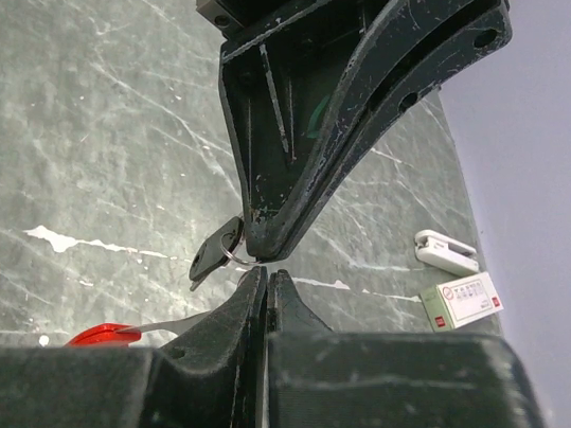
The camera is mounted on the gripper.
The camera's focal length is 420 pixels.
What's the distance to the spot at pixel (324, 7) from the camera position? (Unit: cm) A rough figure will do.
About 14cm
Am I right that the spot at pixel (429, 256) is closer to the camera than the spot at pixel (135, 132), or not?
No
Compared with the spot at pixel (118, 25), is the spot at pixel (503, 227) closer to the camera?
No
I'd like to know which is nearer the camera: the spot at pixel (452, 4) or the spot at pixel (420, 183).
The spot at pixel (452, 4)
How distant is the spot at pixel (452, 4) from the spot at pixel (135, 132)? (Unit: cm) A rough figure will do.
About 36cm
